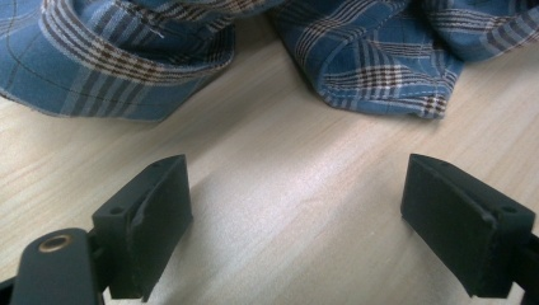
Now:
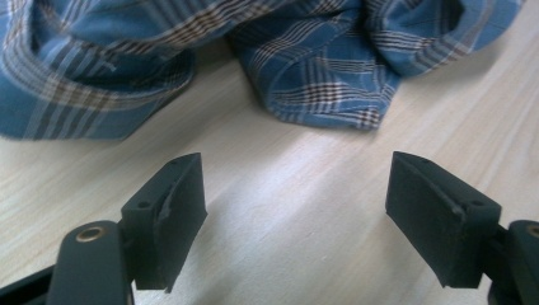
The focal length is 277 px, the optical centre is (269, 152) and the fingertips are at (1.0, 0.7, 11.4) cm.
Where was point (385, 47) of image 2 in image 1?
[449, 28]
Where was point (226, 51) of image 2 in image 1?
[268, 31]
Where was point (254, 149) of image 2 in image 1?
[303, 136]
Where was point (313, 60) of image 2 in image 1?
[366, 41]
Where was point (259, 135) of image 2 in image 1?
[308, 122]
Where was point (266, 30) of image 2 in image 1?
[313, 9]
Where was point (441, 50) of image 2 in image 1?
[522, 29]
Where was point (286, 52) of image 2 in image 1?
[339, 31]
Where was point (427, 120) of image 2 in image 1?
[496, 110]
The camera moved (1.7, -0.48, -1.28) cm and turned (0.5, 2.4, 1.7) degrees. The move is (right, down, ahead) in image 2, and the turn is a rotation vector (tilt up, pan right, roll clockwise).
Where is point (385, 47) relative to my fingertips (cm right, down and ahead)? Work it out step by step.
Match in image 1: (449, 28)
Lens distortion: small
Corrected for the turn = (449, 28) rotated by (-0.5, -2.4, -1.7) degrees = (429, 29)
Disparity in x = 429 - 385 = 44 px
Pixels from centre = 429 - 269 = 160 px
Depth = (focal length · move right - pixels from centre · move ahead) / disparity = (277 · 1.7 - 160 · (-1.28)) / 44 = (470.9 - (-204.8)) / 44 = 675.7 / 44 = 15.4 cm
Right of the camera = (x - centre x) · depth / focal length = (385 - 269) · 15.4 / 277 = 6.4 cm
Down from the camera = (y - centre y) · depth / focal length = (47 - 152) · 15.4 / 277 = -5.8 cm
From the fingertips = (right, down, depth) - fingertips = (6.4, -5.8, 15.4) - (1.0, 0.7, 11.4) = (5.4, -6.5, 4.0) cm
Would closing now pinch that exact spot? no
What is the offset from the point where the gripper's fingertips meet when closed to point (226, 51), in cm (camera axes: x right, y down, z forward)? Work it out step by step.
Match in image 1: (268, 31)
Lens distortion: small
Corrected for the turn = (268, 31) rotated by (-0.5, -2.4, -1.7) degrees = (253, 34)
Disparity in x = 253 - 226 = 27 px
Pixels from centre = 253 - 269 = -16 px
Depth = (focal length · move right - pixels from centre · move ahead) / disparity = (277 · 1.7 - (-16) · (-1.28)) / 27 = (470.9 - 20.48) / 27 = 450.42 / 27 = 16.7 cm
Right of the camera = (x - centre x) · depth / focal length = (226 - 269) · 16.7 / 277 = -2.6 cm
Down from the camera = (y - centre y) · depth / focal length = (51 - 152) · 16.7 / 277 = -6.1 cm
From the fingertips = (right, down, depth) - fingertips = (-2.6, -6.1, 16.7) - (1.0, 0.7, 11.4) = (-3.6, -6.8, 5.3) cm
Would closing now pinch that exact spot? no
